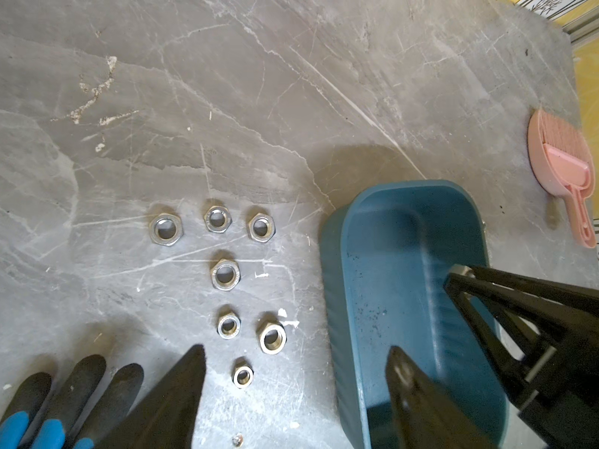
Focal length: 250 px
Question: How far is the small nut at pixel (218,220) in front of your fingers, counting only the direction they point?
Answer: 13.7 centimeters

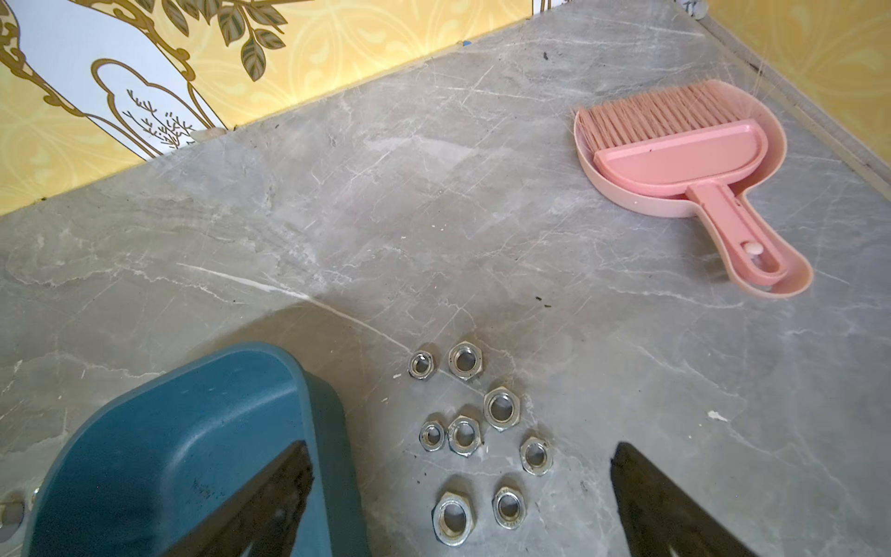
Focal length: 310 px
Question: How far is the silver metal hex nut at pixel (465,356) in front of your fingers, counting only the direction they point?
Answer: 12.0 centimeters

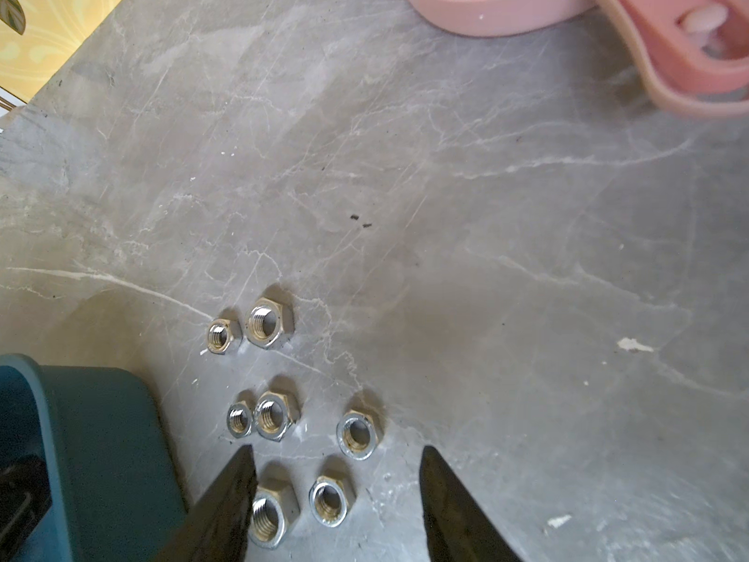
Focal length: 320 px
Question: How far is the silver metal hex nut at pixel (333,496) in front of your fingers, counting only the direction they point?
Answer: 2.9 centimeters

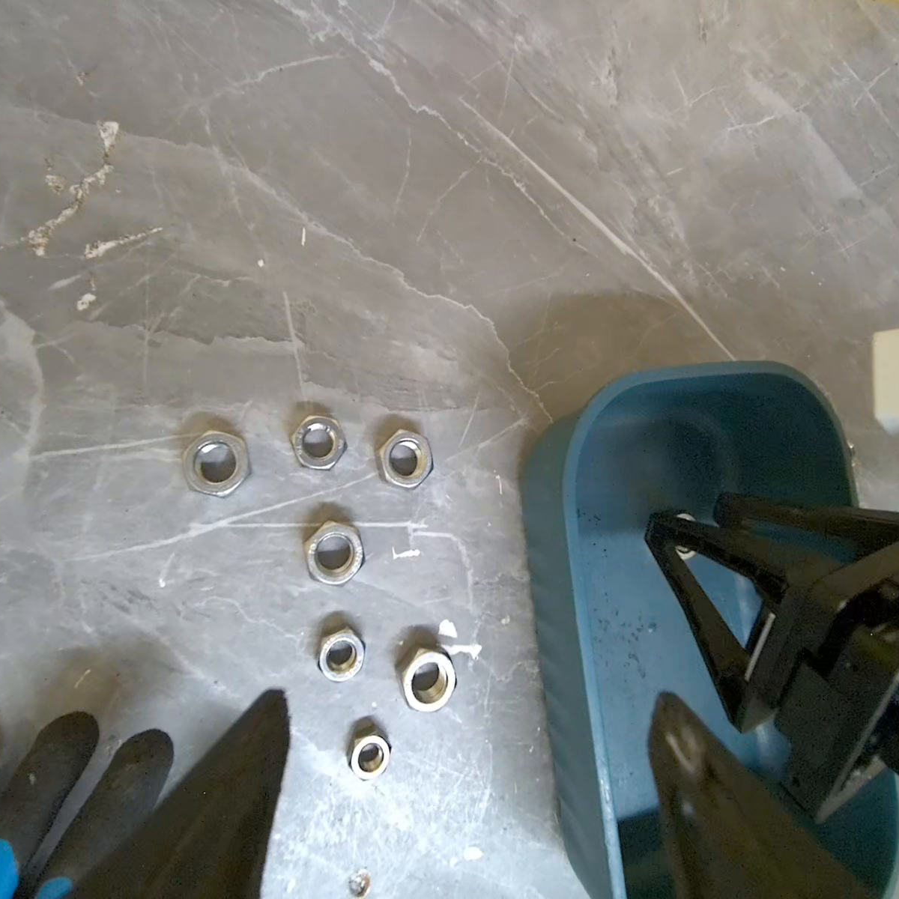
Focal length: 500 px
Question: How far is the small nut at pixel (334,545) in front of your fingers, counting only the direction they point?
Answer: 11.8 centimeters

